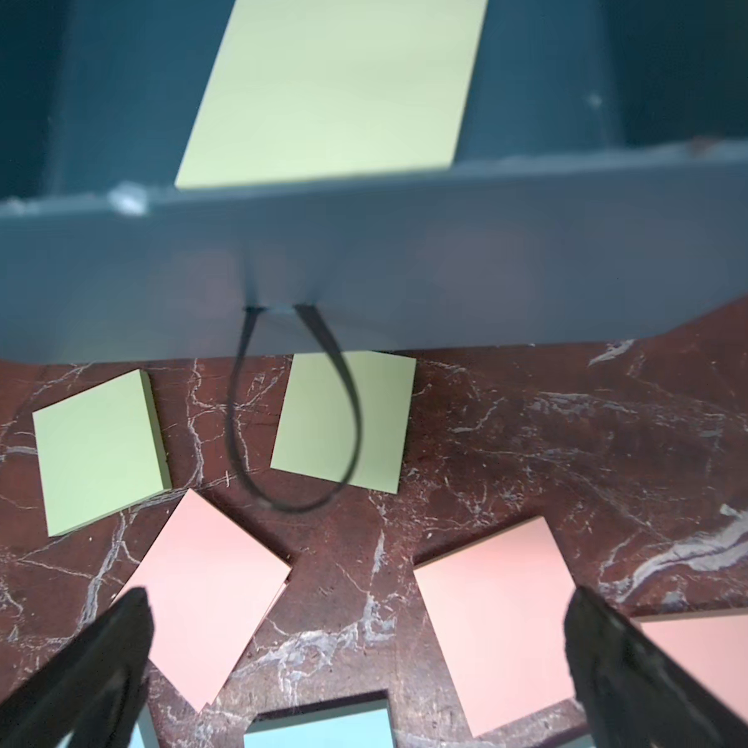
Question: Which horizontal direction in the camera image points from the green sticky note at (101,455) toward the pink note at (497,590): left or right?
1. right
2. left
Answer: 1

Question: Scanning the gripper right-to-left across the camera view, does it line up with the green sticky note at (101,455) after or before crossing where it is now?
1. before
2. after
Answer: 2

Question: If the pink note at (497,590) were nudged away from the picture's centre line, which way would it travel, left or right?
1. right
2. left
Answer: 1

